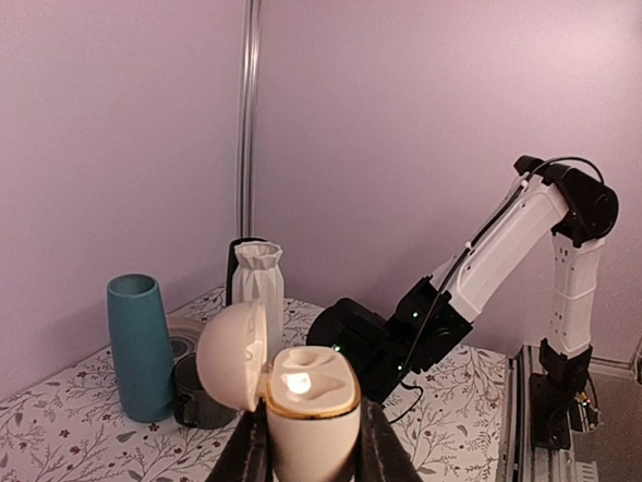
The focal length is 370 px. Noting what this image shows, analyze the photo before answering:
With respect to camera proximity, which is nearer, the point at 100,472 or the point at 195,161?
the point at 100,472

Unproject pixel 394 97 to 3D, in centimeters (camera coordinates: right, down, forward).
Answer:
(15.4, -29.9, 73.0)

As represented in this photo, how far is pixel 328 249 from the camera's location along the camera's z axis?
892mm

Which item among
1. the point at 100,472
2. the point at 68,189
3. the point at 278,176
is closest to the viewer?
the point at 100,472

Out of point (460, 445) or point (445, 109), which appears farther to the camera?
point (445, 109)

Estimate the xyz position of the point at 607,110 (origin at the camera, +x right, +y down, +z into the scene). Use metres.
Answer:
(0.555, -0.246, 0.539)

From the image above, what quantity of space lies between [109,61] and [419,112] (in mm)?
601

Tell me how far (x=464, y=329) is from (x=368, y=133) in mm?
517

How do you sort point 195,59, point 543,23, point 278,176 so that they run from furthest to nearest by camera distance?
point 278,176, point 195,59, point 543,23

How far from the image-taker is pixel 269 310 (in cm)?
53.3

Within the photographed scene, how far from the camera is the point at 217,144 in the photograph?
82.5 cm

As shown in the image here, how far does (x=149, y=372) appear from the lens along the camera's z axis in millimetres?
444

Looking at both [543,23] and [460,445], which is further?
[543,23]

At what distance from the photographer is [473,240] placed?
0.402m

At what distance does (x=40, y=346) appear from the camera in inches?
19.39

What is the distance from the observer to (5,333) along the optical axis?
42.9 cm

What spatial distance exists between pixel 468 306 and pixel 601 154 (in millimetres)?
491

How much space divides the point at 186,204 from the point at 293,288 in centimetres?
35.7

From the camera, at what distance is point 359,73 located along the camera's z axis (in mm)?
747

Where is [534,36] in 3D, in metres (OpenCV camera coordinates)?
(0.418, -0.393, 0.565)

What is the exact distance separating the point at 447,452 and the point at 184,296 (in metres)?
0.644

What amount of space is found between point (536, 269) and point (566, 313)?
0.279 m

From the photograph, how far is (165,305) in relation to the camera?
767 millimetres
